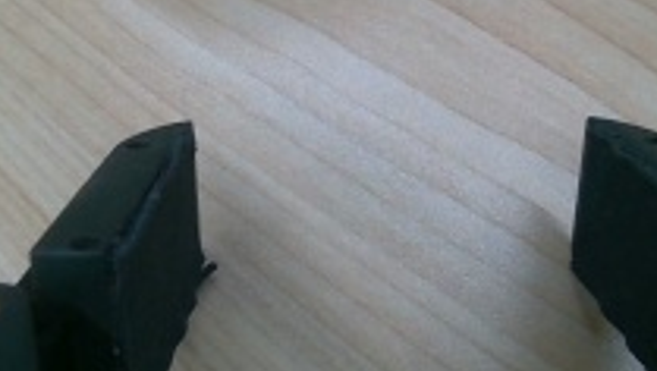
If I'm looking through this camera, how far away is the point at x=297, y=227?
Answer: approx. 11.1 cm
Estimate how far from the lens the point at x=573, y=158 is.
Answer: approx. 11.6 cm
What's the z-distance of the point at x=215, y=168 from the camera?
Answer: approx. 11.5 cm
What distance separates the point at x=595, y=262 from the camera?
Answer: approx. 9.3 cm
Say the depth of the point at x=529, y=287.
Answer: approx. 10.6 cm
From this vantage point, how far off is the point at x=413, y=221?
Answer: approx. 11.1 cm
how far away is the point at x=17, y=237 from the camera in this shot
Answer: approx. 11.0 cm
